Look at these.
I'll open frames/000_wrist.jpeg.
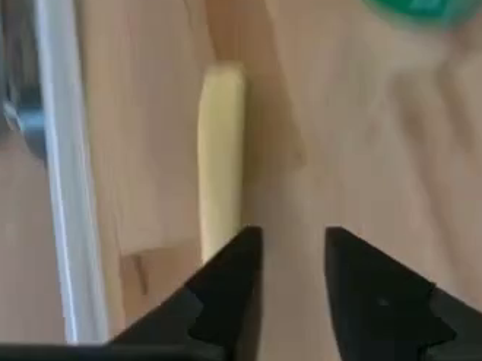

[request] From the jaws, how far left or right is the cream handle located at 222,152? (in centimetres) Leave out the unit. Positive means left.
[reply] 2.6
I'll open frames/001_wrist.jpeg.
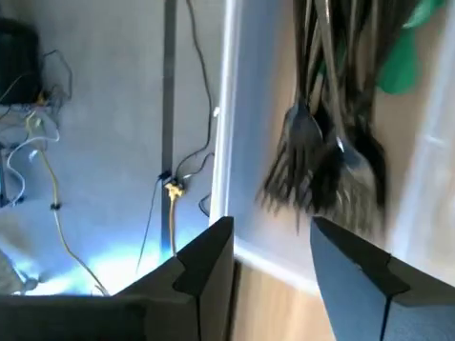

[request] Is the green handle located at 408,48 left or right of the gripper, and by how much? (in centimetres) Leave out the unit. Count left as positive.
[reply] -7.7
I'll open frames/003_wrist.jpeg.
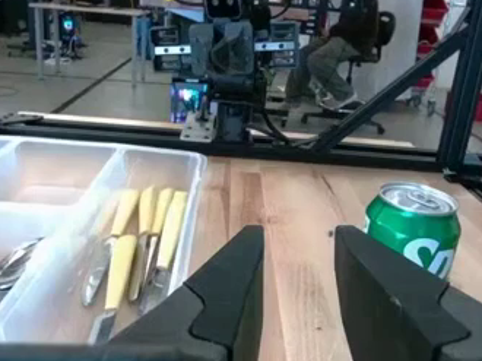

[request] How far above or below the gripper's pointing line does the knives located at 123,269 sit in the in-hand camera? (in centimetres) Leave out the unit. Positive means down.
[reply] 16.1
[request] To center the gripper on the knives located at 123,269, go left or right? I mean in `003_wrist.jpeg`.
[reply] left
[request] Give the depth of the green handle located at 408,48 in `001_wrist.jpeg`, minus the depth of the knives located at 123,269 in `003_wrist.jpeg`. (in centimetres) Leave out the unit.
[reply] -22.4
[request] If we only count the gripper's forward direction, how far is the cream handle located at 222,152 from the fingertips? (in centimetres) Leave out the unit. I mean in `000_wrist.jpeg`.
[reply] 10.1
